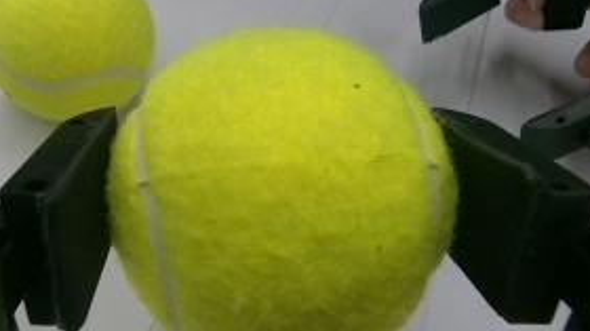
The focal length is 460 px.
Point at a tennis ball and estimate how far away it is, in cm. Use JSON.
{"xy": [281, 188], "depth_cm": 7.5}
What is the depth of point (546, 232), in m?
0.077
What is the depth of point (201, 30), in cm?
24.7
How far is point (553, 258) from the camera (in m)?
0.079
